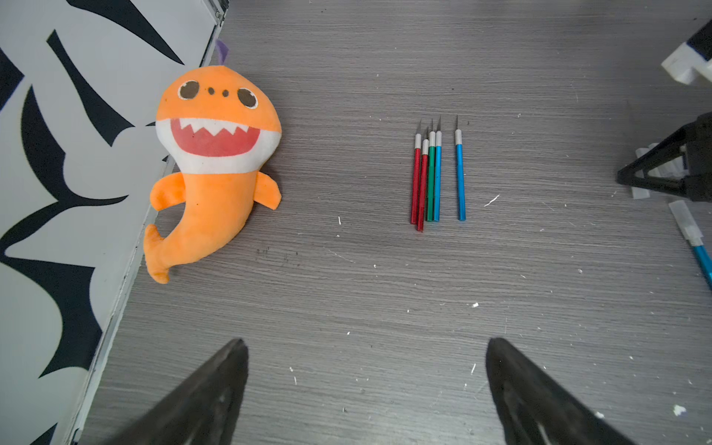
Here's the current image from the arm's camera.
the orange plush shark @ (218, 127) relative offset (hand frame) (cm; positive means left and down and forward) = [15.0, -4.7, 20.8]
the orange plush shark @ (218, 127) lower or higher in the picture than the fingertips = higher
